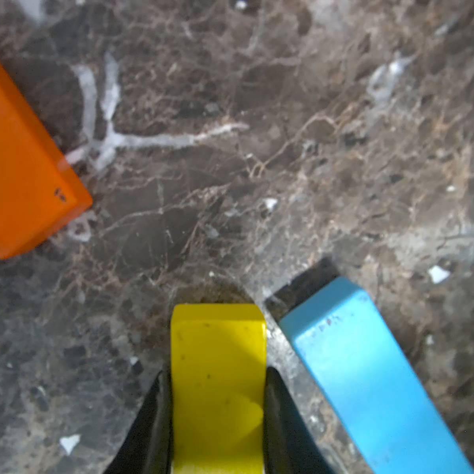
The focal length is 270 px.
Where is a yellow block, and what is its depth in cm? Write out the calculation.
Position in the image: (216, 333)
Edge pixels: (172, 389), (263, 389)
Span in the image = 263 - 172 = 91 px
Physical span ≈ 2.8 cm
Depth = focal length * physical span / span in the image = 270 * 2.8 / 91 = 8.3 cm
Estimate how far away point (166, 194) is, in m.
0.092
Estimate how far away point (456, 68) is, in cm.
9.2
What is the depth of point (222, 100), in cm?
9.0
